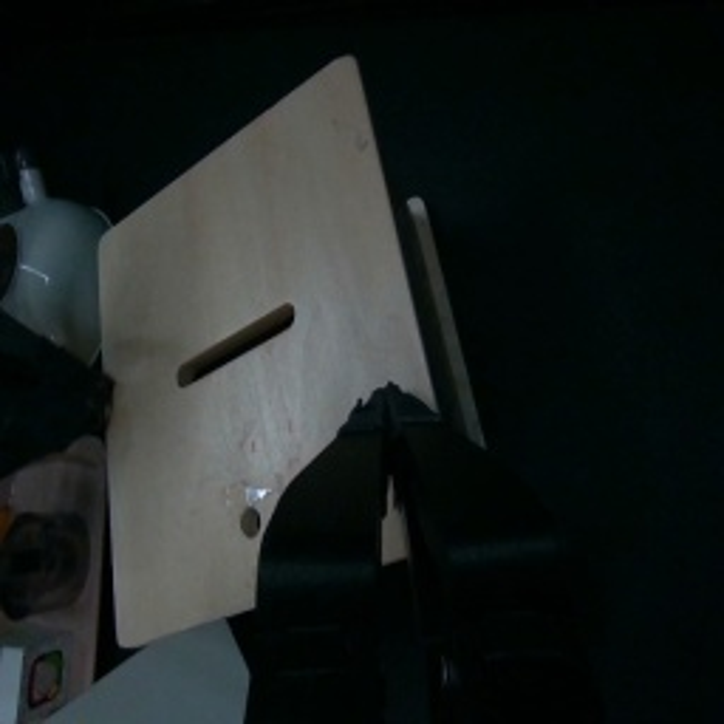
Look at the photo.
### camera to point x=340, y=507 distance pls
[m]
It's 0.08m away.

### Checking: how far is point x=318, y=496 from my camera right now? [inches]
It's 3in away.

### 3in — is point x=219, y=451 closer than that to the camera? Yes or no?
No.

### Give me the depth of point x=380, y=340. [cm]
Around 15cm.

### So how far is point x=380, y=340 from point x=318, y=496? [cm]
Estimated: 7cm.

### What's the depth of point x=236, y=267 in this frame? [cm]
It's roughly 17cm from the lens.

